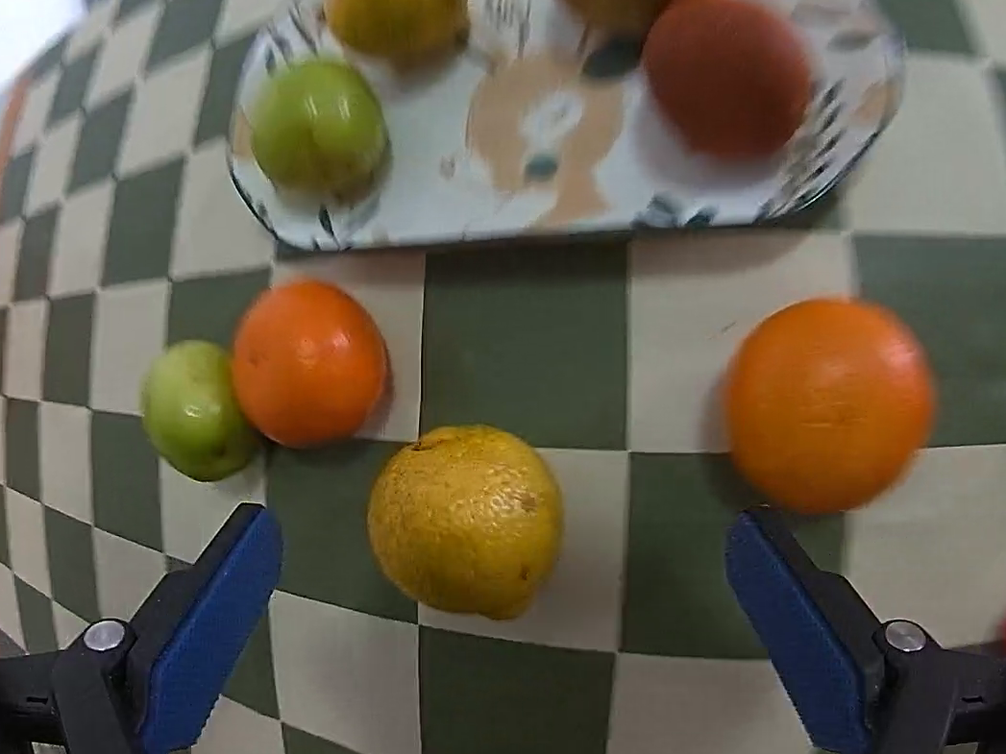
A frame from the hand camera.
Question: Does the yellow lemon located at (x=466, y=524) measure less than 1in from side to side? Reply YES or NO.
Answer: NO

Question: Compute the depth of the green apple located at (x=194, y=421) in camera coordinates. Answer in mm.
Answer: 209mm

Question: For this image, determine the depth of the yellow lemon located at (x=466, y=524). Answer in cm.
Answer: 15.8cm

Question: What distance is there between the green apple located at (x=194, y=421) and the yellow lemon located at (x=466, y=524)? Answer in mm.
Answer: 123mm

